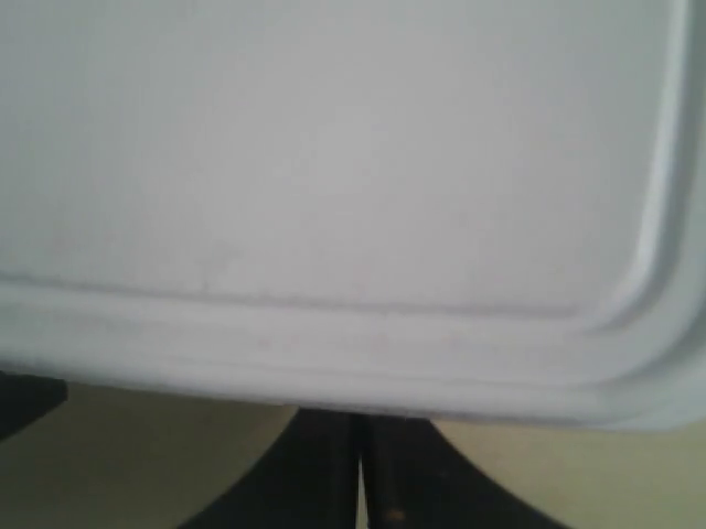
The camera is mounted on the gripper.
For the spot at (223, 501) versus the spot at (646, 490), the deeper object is the spot at (646, 490).
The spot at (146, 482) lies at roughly 171 millimeters from the camera.
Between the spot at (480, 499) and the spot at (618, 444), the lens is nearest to the spot at (480, 499).
